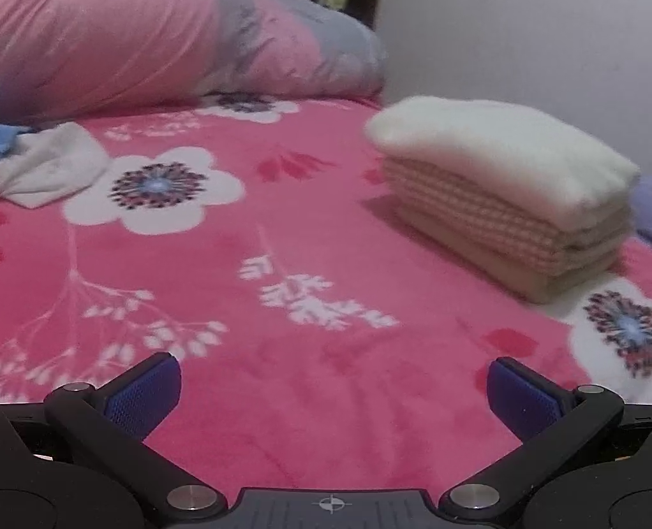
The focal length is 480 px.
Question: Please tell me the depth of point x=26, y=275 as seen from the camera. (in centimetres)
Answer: Roughly 41.3 centimetres

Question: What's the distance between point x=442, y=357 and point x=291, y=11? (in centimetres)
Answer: Roughly 95.5 centimetres

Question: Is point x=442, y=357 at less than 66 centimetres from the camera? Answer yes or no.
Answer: Yes

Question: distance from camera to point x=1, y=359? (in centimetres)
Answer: Roughly 31.5 centimetres

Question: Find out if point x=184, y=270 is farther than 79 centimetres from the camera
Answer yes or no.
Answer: No

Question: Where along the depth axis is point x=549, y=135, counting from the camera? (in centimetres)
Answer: Roughly 47.8 centimetres

